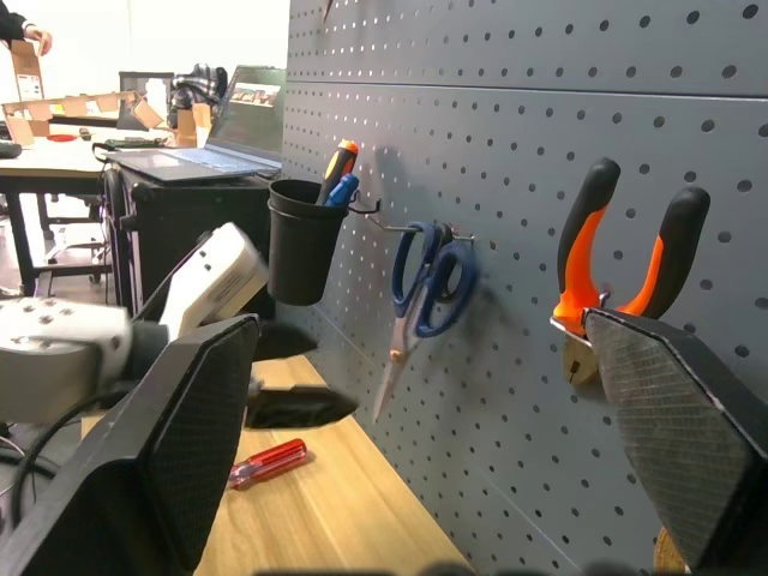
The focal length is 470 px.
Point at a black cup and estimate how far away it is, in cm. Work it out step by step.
Pixel: (305, 228)
Edges: (270, 243), (335, 243)
Apparent size = 335 - 270 = 65 px
True size ≈ 6.3 cm
Depth = focal length * true size / apparent size = 470 * 6.3 / 65 = 45.6 cm
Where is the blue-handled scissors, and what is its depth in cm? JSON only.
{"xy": [441, 257], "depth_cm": 37.3}
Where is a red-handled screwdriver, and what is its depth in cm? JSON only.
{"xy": [279, 459], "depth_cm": 48.8}
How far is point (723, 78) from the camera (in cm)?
21.4
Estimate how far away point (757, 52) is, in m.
0.202
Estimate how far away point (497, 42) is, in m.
0.332
